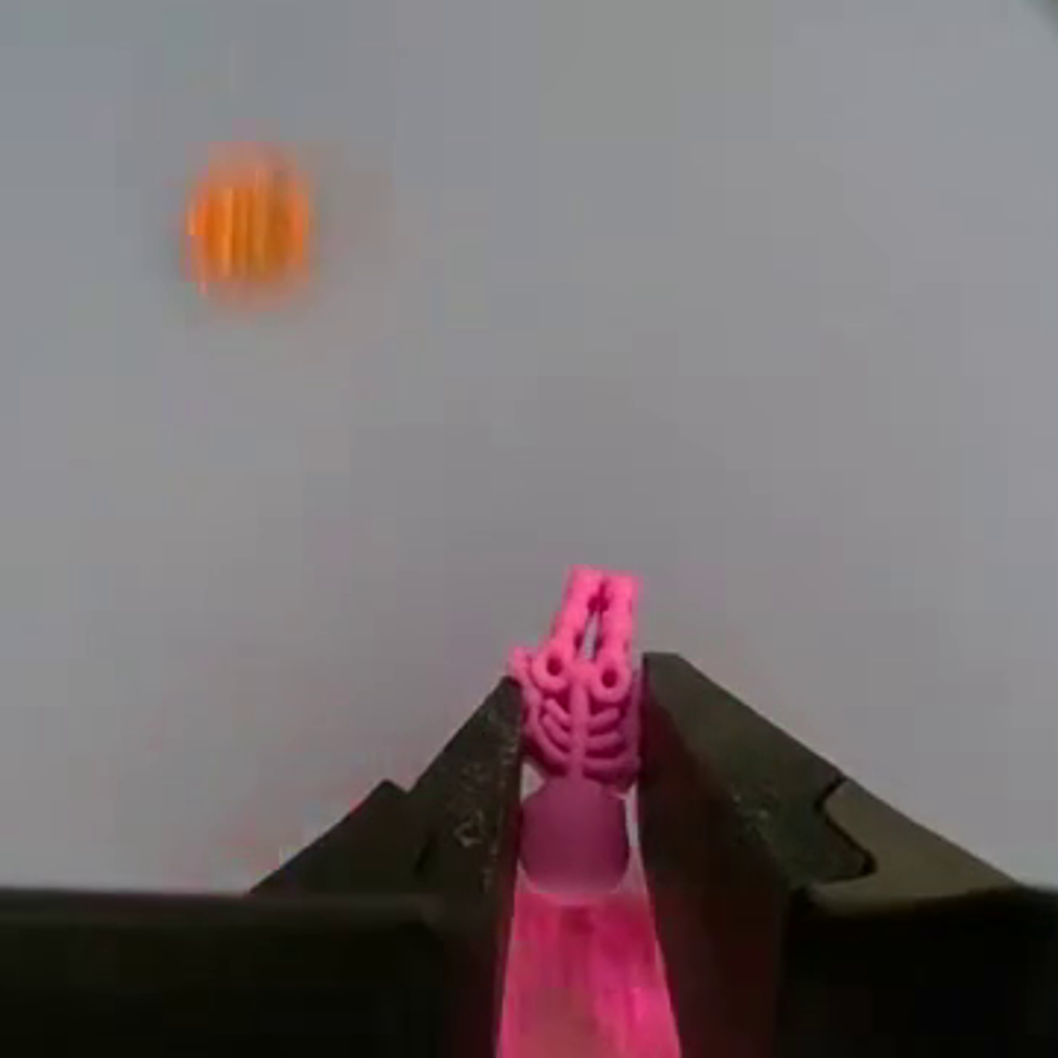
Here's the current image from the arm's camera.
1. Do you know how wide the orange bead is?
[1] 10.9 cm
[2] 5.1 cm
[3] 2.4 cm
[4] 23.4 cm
3
